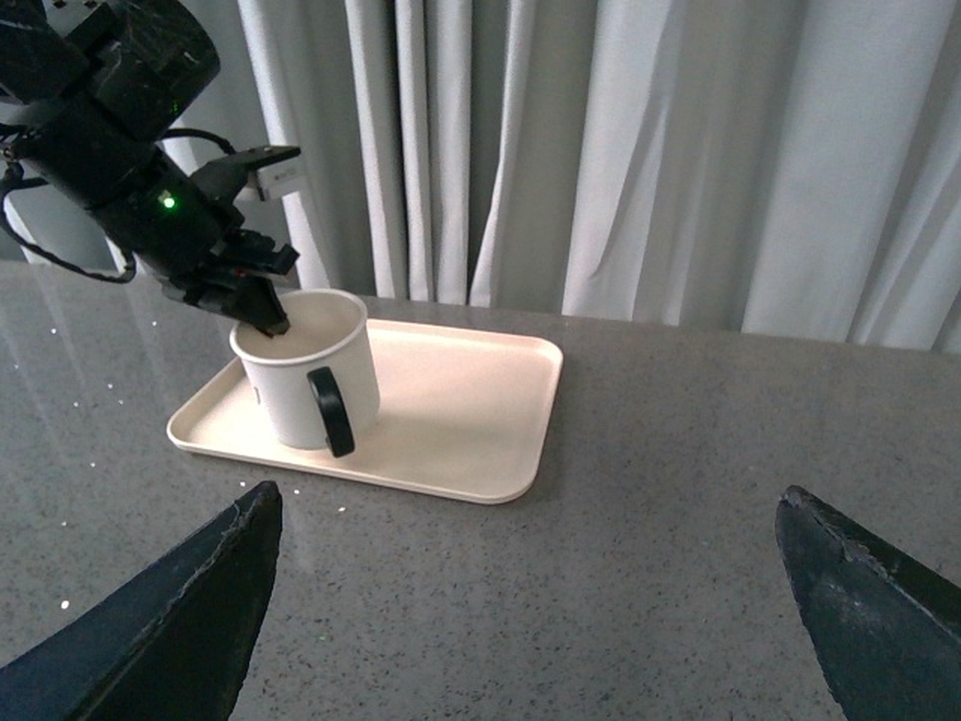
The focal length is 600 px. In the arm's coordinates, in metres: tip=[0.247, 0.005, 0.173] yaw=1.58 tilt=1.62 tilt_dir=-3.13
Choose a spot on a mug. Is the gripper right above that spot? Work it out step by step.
Mug: pixel (311, 376)
Where the gripper would land: below the picture
Offset right in the picture ≈ -0.125 m
Offset up in the picture ≈ 0.276 m
Picture right, in the arm's axes = (cos(yaw), sin(yaw)) = (cos(1.58), sin(1.58)) = (-0.009, 1.000)
Picture up, in the arm's axes = (-sin(yaw), cos(yaw)) = (-1.000, -0.009)
Move = offset right × picture right + offset up × picture up = -0.125 × (-0.009, 1.000) + 0.276 × (-1.000, -0.009) = (-0.275, -0.127) m
Goal = tip + move = (0.247, 0.005) + (-0.275, -0.127) = (-0.028, -0.122) m
Distance to move = √((-0.275)² + (-0.127)²) = 0.303 m
Lined up (within 0.02 m)? 0.303 ≥ 0.02, so no
